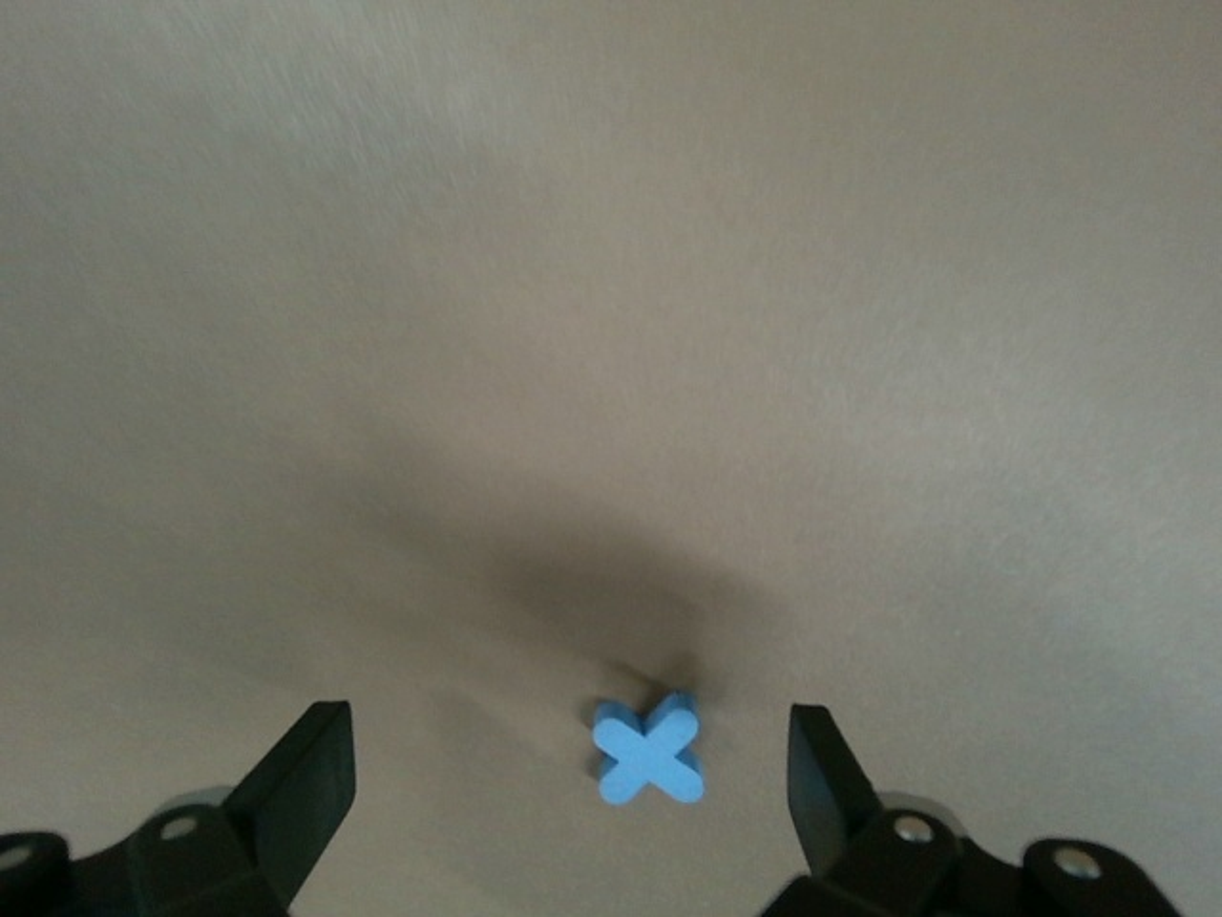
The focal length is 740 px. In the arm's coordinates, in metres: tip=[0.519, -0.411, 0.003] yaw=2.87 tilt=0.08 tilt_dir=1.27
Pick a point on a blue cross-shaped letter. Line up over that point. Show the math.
Blue cross-shaped letter: at (648, 751)
Where the gripper would land: (573, 722)
Gap right in the picture: about 0.017 m
Gap up in the picture: about -0.004 m
Picture right, in the arm's axes = (cos(yaw), sin(yaw)) = (cos(2.87), sin(2.87)) = (-0.963, 0.268)
Picture up, in the arm's axes = (-sin(yaw), cos(yaw)) = (-0.268, -0.963)
Move = gap right * picture right + gap up * picture up = 0.017 * (-0.963, 0.268) + (-0.004) * (-0.268, -0.963) = (-0.015, 0.008) m
Goal = tip + move = (0.519, -0.411) + (-0.015, 0.008) = (0.504, -0.403) m
Distance to move = sqrt((-0.015)^2 + 0.008^2) = 0.017 m
Lined up before the move (within 0.02 m)? 0.017 < 0.02, so yes
